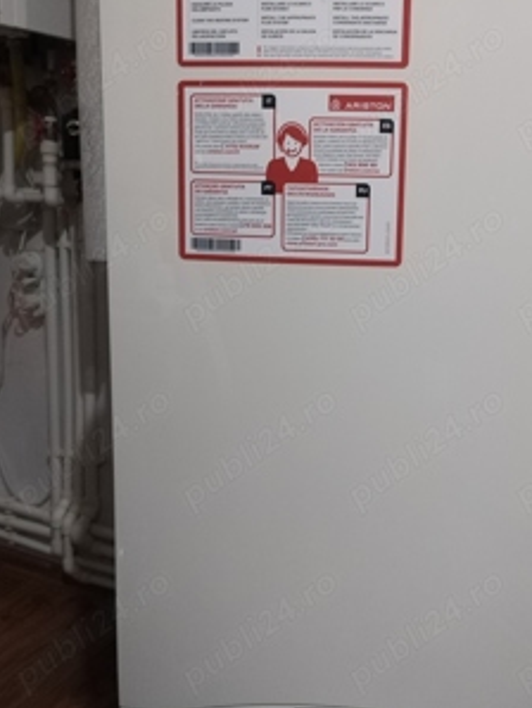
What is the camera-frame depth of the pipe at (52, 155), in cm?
183.0
